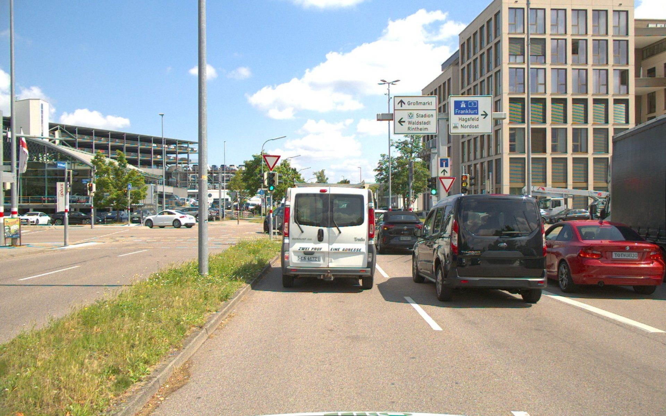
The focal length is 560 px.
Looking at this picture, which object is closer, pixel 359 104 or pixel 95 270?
pixel 95 270

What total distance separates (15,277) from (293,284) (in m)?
7.38

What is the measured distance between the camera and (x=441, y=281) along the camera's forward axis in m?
10.1

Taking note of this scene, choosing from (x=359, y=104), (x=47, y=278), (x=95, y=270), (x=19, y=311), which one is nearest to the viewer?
(x=19, y=311)

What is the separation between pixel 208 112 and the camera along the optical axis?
10987mm

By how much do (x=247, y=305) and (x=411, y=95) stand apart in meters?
19.4

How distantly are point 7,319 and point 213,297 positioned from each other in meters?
2.94

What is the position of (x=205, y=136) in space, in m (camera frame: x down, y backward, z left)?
(-1.28, -10.93, 2.60)

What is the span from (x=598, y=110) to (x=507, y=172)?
14.0m

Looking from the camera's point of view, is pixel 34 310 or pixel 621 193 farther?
pixel 621 193

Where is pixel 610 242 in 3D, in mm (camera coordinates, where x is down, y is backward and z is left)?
(695, -10650, -5166)

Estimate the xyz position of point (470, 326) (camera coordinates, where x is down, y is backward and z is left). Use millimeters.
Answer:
(1585, -7621, -1795)

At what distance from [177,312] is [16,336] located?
6.53 feet

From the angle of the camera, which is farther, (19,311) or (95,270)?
(95,270)

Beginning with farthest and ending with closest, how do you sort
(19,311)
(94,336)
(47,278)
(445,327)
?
(47,278) → (19,311) → (445,327) → (94,336)

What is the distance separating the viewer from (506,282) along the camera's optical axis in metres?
9.08

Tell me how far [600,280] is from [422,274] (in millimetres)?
3498

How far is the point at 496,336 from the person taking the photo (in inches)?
280

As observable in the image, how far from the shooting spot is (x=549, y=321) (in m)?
8.11

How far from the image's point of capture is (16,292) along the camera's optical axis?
429 inches

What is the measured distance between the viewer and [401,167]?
68909mm

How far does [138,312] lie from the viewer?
7636mm

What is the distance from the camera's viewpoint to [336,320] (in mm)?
8052
